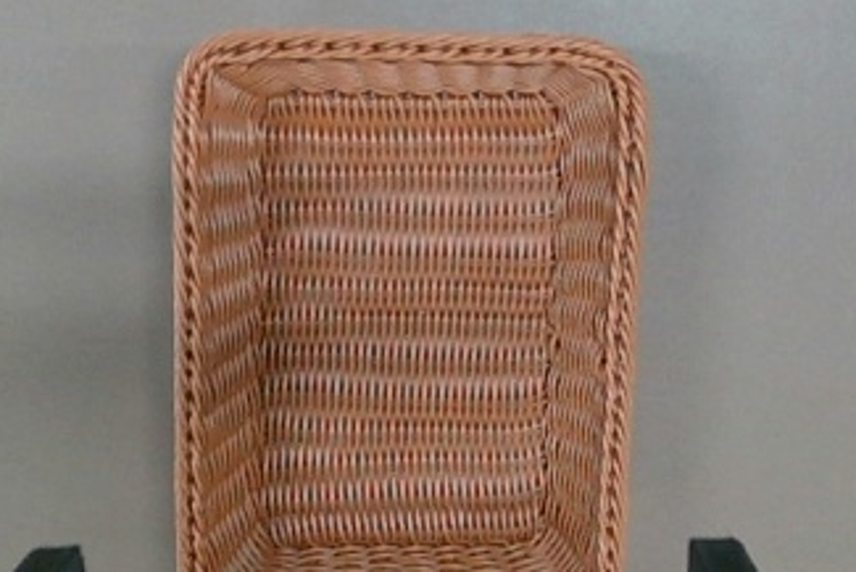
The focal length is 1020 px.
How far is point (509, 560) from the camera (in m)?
0.613
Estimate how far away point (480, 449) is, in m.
0.606
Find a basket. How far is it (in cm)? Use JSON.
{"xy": [406, 209], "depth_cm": 58.5}
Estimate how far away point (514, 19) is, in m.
0.573
